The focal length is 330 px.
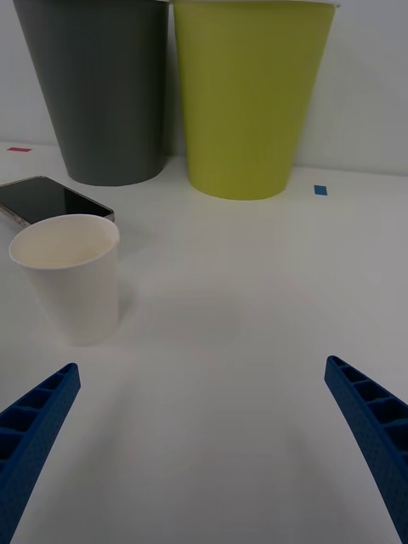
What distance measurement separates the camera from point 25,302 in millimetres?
298

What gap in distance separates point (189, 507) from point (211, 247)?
0.838 feet

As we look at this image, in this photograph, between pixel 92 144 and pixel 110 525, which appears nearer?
pixel 110 525

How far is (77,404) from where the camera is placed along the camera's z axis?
221 mm

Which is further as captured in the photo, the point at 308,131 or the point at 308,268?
the point at 308,131

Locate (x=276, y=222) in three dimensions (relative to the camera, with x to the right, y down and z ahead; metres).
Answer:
(0.096, -0.065, 0.432)

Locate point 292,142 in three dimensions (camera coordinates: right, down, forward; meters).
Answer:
(0.124, -0.180, 0.459)

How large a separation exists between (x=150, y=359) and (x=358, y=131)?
0.52 meters

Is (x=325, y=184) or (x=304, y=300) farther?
(x=325, y=184)

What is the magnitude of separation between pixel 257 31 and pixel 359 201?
0.885 ft

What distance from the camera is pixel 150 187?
509 mm

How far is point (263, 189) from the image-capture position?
47.8 centimetres

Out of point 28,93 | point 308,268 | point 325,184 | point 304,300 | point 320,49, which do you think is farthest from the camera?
point 28,93

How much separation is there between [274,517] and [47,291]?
187 mm

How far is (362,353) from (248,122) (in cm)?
30.0

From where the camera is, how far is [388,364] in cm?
25.5

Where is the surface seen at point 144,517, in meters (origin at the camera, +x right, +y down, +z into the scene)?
(-0.031, 0.127, 0.172)

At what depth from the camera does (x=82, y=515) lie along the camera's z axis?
0.17 metres

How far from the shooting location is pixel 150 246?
37.7 cm

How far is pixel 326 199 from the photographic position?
19.35 inches

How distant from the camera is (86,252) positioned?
27.3 centimetres

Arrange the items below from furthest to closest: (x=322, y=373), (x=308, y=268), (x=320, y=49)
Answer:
(x=320, y=49)
(x=308, y=268)
(x=322, y=373)

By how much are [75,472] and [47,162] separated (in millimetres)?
540
